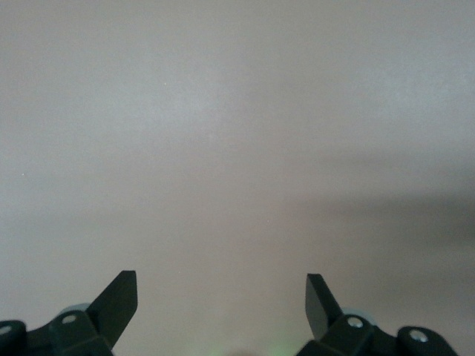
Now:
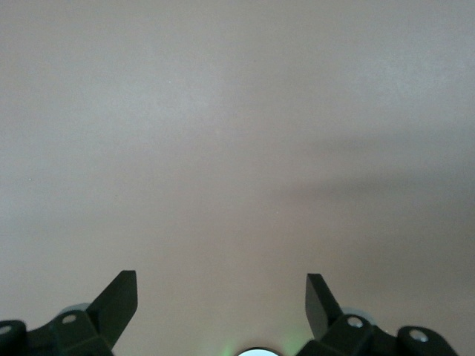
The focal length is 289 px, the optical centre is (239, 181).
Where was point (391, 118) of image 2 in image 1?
[388, 130]
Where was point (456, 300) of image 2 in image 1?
[451, 322]
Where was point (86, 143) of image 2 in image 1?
[79, 141]
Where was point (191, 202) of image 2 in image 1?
[181, 206]
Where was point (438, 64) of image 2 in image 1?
[438, 77]
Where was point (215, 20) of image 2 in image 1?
[213, 24]
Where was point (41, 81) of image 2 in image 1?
[38, 77]
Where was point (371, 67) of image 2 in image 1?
[369, 77]
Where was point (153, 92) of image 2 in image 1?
[148, 93]
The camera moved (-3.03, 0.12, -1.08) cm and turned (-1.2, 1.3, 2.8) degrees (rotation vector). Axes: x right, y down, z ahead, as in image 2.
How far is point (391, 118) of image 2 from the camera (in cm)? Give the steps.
In image 1: (388, 130)
Lens distortion: small
Without the rotation = (388, 130) rotated by (1.2, -1.3, -2.8) degrees = (378, 117)
Shift in x = 378 − 391 = -13 px
Pixels from centre = 378 − 239 = 139 px
Depth = (focal length × move right − pixels from centre × move ahead) ÷ shift = (289 × (-3.03) − 139 × (-1.08)) ÷ (-13) = (-875.67 − (-150.12)) ÷ (-13) = -725.55 ÷ (-13) = 55.8 cm
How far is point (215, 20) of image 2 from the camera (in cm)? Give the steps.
In image 1: (213, 24)
Lens distortion: small
Without the rotation = (213, 24) rotated by (1.2, -1.3, -2.8) degrees = (198, 17)
Shift in x = 198 − 215 = -17 px
Pixels from centre = 198 − 239 = -41 px
Depth = (focal length × move right − pixels from centre × move ahead) ÷ shift = (289 × (-3.03) − (-41) × (-1.08)) ÷ (-17) = (-875.67 − 44.28) ÷ (-17) = -919.95 ÷ (-17) = 54.1 cm
